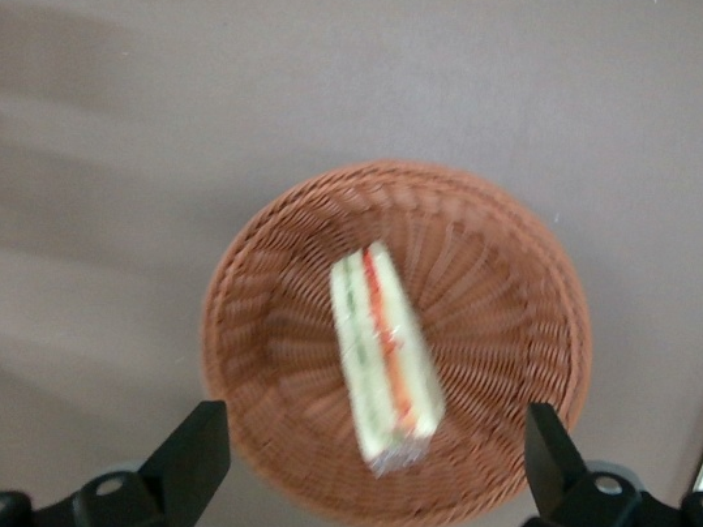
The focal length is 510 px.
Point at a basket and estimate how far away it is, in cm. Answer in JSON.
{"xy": [491, 283], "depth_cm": 41.0}
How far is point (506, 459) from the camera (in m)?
0.405
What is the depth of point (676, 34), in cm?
39.1
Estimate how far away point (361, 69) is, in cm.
39.6
